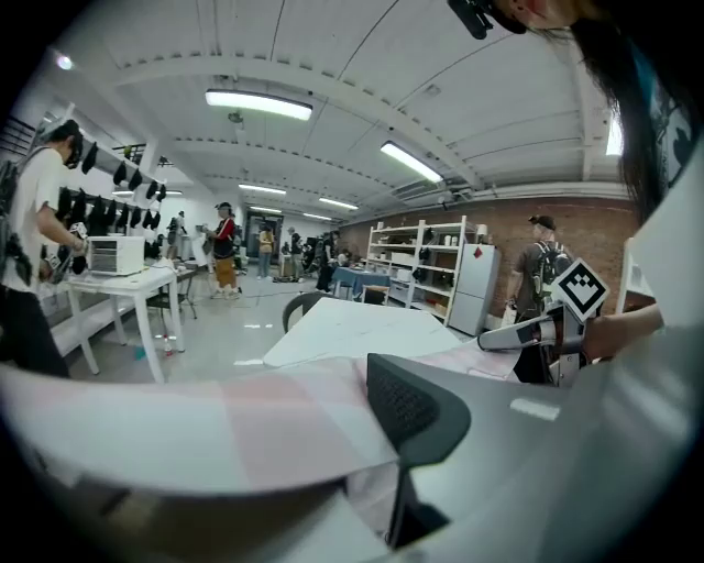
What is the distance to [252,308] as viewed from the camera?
7.850ft

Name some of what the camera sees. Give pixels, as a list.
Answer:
- cloth (219, 423)

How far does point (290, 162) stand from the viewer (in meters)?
2.926

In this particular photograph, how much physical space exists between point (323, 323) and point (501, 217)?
3.523 m

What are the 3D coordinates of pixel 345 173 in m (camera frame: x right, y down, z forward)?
(-0.163, -2.256, 3.294)

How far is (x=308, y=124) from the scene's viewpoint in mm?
1849

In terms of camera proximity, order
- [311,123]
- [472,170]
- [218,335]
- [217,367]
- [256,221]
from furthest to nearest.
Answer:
[256,221]
[472,170]
[311,123]
[218,335]
[217,367]

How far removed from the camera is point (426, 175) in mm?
2258

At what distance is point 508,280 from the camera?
2.246 meters

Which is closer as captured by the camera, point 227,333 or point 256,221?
point 227,333

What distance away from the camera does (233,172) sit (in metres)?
3.188

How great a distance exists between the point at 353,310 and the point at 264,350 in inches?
48.08

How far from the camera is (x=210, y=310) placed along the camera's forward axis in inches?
77.06

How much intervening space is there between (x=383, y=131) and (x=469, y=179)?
1687 millimetres

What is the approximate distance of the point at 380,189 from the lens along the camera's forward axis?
3.871 m

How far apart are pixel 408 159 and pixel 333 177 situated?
2123 mm

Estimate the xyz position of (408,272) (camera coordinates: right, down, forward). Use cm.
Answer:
(118.1, -8.7, 345.3)

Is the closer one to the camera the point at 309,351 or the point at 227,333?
the point at 309,351
